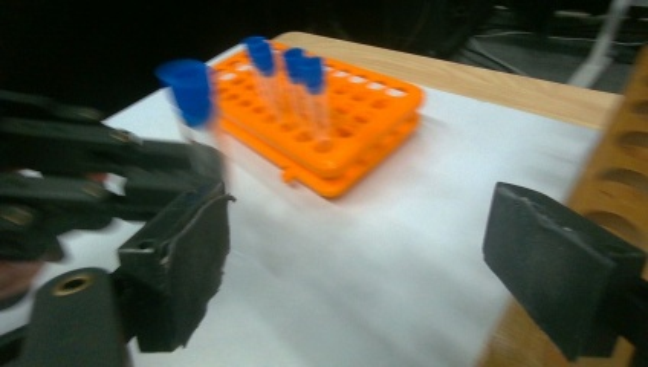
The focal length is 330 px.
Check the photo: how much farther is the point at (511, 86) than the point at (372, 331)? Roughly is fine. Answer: approx. 7 inches
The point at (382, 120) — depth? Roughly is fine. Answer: approx. 10 inches
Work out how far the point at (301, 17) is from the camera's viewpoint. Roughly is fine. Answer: approx. 59 inches
